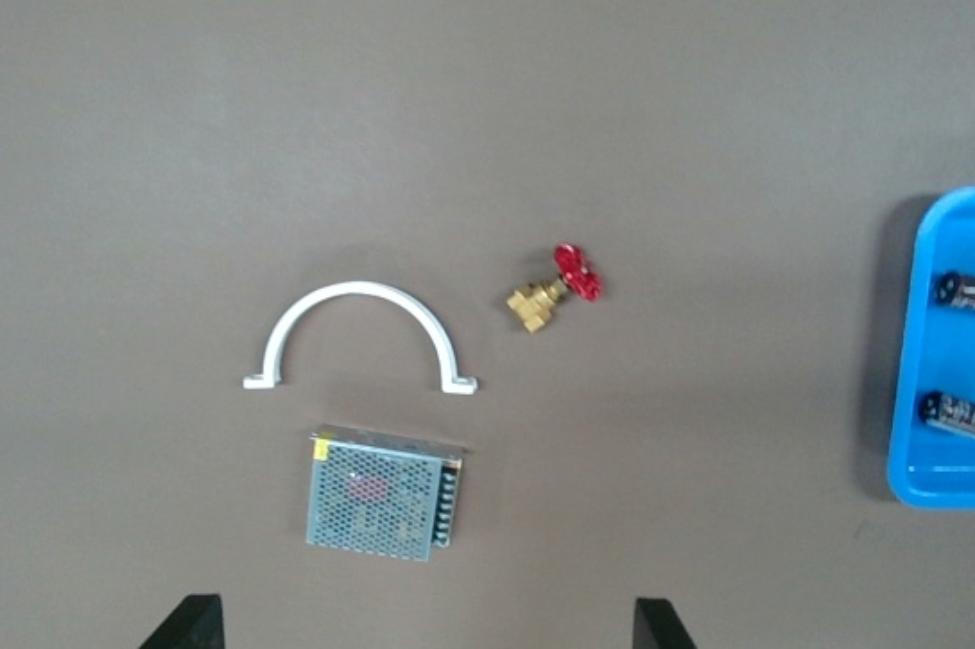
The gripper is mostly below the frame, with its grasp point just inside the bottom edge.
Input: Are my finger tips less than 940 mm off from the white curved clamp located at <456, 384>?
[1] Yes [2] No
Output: [1] Yes
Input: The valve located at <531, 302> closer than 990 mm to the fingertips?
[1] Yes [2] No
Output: [1] Yes
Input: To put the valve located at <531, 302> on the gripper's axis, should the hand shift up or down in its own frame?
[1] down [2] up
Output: [2] up
